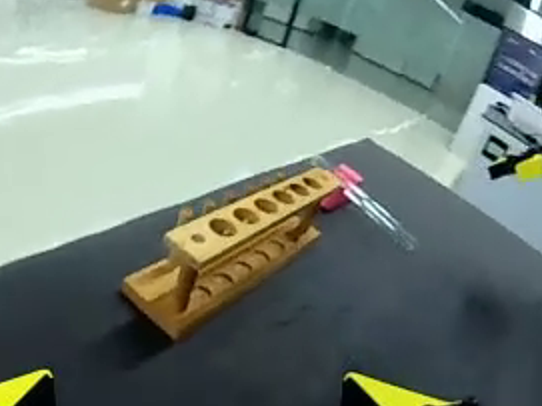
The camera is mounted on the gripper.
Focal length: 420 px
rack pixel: x=235, y=245
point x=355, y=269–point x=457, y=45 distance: 5.75 m
